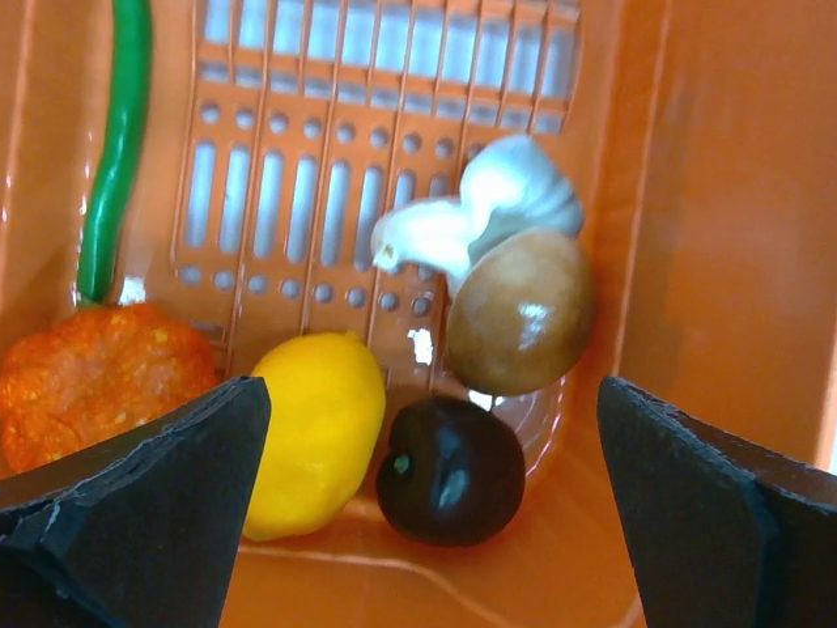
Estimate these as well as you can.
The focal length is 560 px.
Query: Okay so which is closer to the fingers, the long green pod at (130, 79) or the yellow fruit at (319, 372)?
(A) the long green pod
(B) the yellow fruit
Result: (B) the yellow fruit
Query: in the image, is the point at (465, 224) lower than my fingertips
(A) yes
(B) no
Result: (B) no
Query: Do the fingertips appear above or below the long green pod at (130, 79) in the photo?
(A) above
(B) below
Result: (B) below
